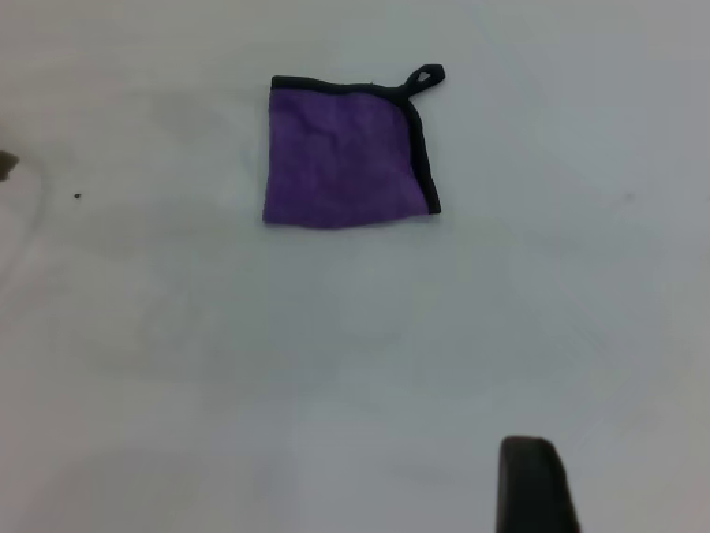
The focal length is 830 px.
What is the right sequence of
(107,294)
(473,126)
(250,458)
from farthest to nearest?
(473,126) > (107,294) > (250,458)

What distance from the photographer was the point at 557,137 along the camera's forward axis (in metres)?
0.586

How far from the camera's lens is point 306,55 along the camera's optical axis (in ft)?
2.047

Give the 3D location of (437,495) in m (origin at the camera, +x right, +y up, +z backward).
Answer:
(0.046, -0.129, -0.466)

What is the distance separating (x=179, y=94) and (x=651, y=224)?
0.343m

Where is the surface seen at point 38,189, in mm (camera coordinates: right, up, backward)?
(-212, 52, -568)

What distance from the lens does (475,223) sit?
55.2 cm

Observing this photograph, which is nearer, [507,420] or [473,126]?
[507,420]

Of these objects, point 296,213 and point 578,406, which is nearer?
point 578,406

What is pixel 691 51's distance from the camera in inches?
24.54

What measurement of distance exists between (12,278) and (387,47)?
310mm

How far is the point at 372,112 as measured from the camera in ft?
1.905

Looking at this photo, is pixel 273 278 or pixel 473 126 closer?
pixel 273 278

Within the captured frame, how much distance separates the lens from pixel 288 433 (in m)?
0.484

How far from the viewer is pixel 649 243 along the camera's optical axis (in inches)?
21.39

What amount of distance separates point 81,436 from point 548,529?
0.434 meters

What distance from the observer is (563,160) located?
0.576 m

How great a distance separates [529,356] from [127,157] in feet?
0.993

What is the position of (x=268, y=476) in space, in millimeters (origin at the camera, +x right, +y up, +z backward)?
(-49, -119, -473)

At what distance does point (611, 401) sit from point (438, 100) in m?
0.247

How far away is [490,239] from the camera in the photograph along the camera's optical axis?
0.546 meters

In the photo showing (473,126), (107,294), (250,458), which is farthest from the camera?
(473,126)

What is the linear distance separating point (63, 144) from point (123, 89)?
2.37 inches
